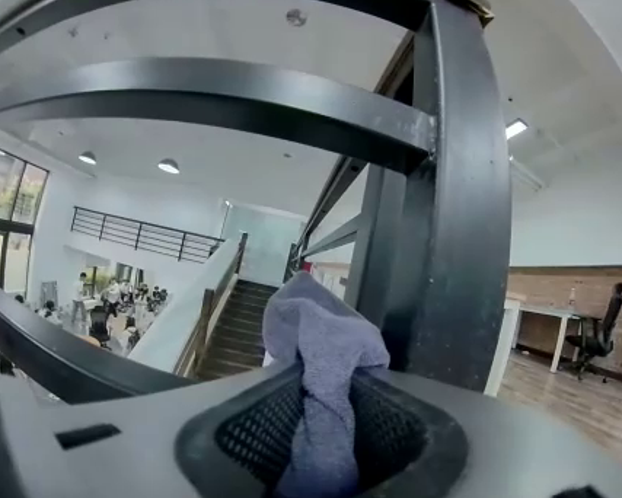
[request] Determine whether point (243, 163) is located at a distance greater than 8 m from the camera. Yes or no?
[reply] No
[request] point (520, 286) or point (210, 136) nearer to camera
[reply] That's point (520, 286).
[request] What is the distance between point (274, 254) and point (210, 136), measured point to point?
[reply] That's roughly 4.35 m.
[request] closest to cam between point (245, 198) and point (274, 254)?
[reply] I'd say point (245, 198).
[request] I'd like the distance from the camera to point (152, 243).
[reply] 6.03 m from the camera.
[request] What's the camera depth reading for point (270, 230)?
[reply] Its depth is about 8.07 m.
